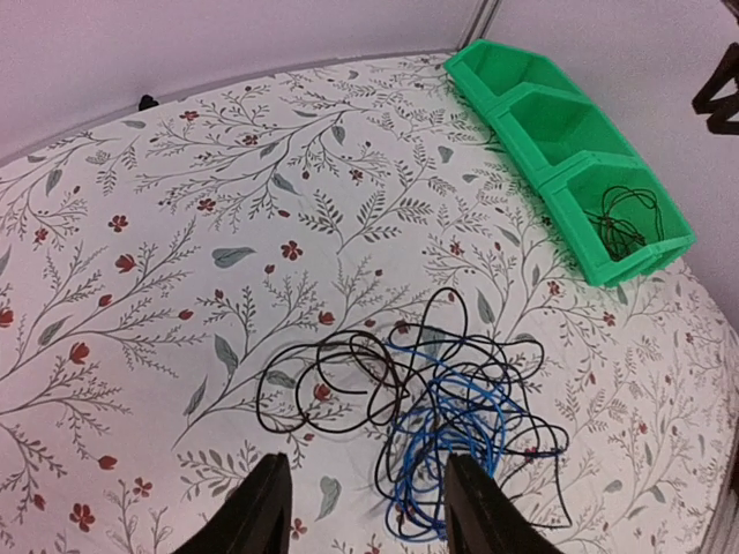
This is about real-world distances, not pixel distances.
[INFO] Euclidean distance the spot at pixel column 663, row 124 to the spot at pixel column 333, row 420: 61 cm
[INFO] depth diff the spot at pixel column 676, row 197 - the spot at pixel column 292, row 97: 8 cm
[INFO] estimated 3D distance, the spot at pixel column 314, row 343 to the spot at pixel column 292, row 97: 28 cm
[INFO] the spot at pixel column 676, row 197 ↔ the spot at pixel column 706, row 225 distance: 7 cm
[INFO] viewer distance to the spot at pixel column 506, row 119: 42 cm
[INFO] measured depth of the spot at pixel column 663, row 124: 45 cm
[INFO] depth of the spot at pixel column 333, row 420: 23 cm
[INFO] range to the spot at pixel column 706, row 225: 46 cm
